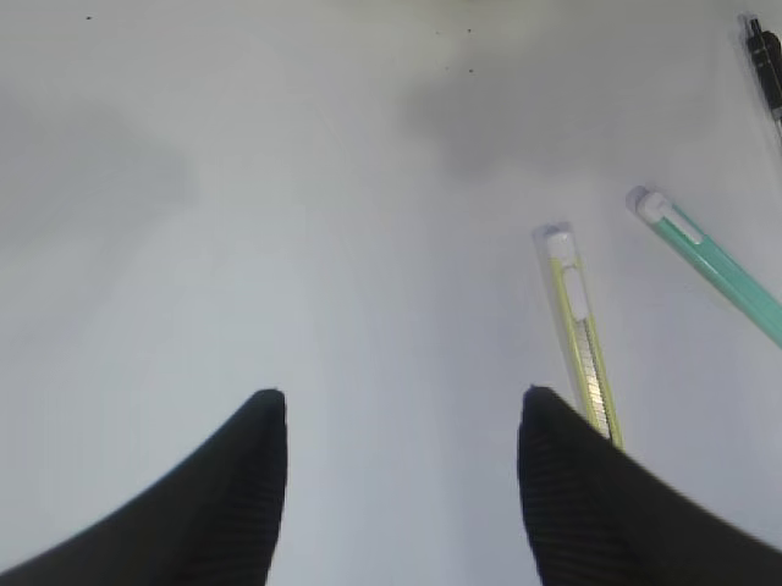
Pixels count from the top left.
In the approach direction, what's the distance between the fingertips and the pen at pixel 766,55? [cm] Around 25.8 cm to go.
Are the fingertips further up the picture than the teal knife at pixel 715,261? No.
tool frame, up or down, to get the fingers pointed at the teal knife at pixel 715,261 The gripper should go down.
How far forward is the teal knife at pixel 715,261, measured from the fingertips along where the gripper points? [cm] 21.3 cm from the fingertips.
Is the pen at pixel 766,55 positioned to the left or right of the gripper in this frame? Looks like right.
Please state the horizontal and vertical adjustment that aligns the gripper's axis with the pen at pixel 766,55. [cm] It's 20.4 cm right and 6.5 cm up in the gripper's frame.
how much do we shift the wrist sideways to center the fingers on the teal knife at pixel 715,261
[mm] 174 mm right, approximately.
